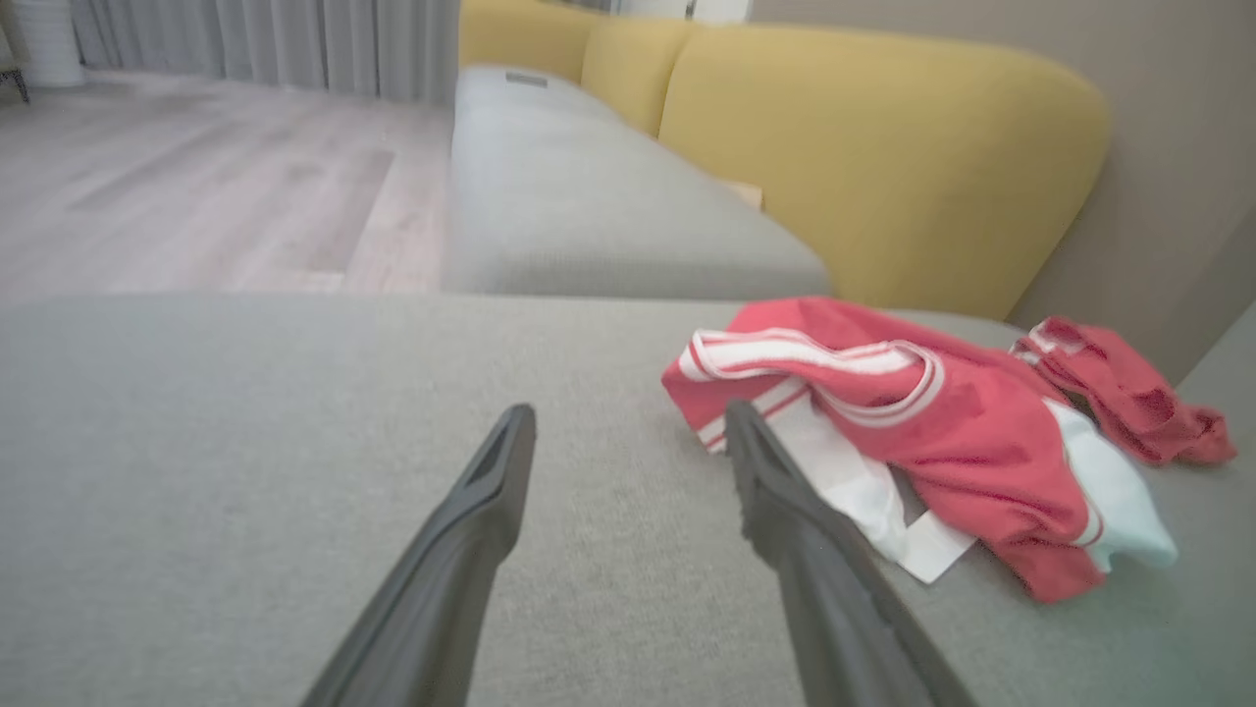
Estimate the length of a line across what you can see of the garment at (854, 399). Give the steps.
Actual span ≈ 19.9 cm
Edges: (704, 330), (1091, 508)
Span in pixels = √((1091 - 704)² + (508 - 330)²) = 426 px
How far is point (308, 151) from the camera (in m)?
1.859
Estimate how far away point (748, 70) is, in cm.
109.6
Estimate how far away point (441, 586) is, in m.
0.063
